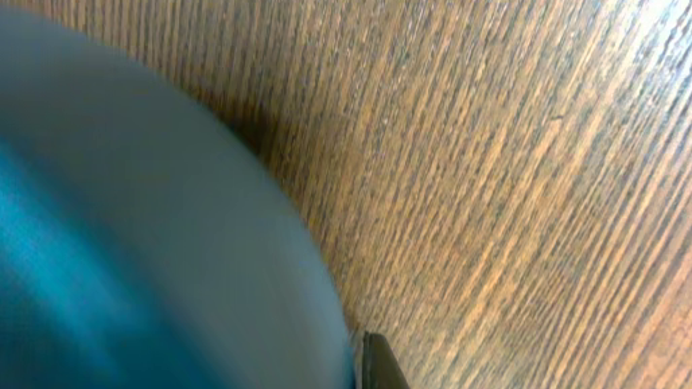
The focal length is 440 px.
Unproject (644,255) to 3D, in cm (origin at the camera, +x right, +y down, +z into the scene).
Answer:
(6.1, 1.2, 8.9)

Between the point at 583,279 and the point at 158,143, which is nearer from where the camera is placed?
the point at 158,143

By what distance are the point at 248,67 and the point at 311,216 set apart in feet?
0.123

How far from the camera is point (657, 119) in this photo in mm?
82

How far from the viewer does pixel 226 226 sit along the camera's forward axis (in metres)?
0.063

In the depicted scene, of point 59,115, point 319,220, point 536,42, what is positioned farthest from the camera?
point 319,220

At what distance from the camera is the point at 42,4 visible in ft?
0.360

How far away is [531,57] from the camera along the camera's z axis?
0.276ft

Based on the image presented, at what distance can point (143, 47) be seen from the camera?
105 millimetres

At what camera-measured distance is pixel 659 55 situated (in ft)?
0.258

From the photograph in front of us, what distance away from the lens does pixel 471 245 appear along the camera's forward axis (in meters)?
0.098

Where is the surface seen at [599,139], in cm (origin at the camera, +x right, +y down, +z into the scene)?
(4.9, -1.1, 8.5)

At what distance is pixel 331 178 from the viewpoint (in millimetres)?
102

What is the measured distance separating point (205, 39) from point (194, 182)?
0.052 metres

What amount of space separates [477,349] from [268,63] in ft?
0.272

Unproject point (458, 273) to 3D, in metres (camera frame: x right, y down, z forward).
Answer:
(0.026, 0.018, 0.100)

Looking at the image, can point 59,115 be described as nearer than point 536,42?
Yes

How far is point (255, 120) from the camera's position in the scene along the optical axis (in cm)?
10.3

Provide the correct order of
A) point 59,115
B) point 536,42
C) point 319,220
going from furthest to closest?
point 319,220 → point 536,42 → point 59,115

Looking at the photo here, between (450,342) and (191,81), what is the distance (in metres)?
0.089

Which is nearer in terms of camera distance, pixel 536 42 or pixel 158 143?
pixel 158 143

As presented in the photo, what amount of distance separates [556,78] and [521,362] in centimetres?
6.5

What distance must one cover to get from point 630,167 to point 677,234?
17 mm
